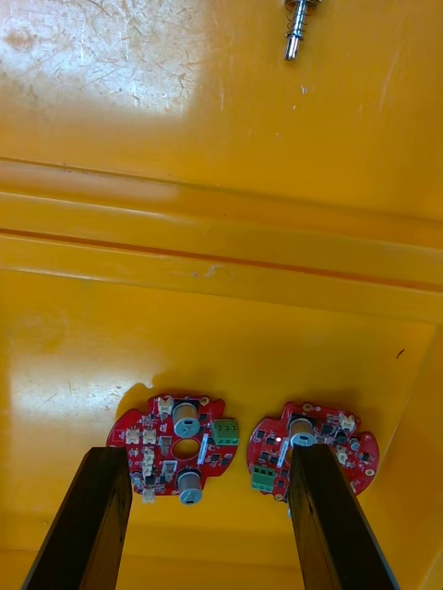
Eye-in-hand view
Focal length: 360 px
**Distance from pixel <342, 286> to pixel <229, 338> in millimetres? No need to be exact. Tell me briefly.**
The segment joining pixel <229, 338> and pixel <342, 286> has a length of 97 mm.

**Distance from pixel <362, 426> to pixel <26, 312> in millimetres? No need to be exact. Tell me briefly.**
The segment joining pixel <26, 312> and pixel <362, 426> has a length of 240 mm.

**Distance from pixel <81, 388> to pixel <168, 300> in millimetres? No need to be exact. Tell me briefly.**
The segment joining pixel <168, 300> and pixel <81, 388> has a length of 88 mm.

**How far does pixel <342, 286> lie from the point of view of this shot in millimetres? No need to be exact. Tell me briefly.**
Measured from the camera, pixel <342, 286> is 151 mm away.

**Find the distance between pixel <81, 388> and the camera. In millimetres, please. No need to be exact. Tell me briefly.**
Relative to the camera, pixel <81, 388> sits at a depth of 242 mm.

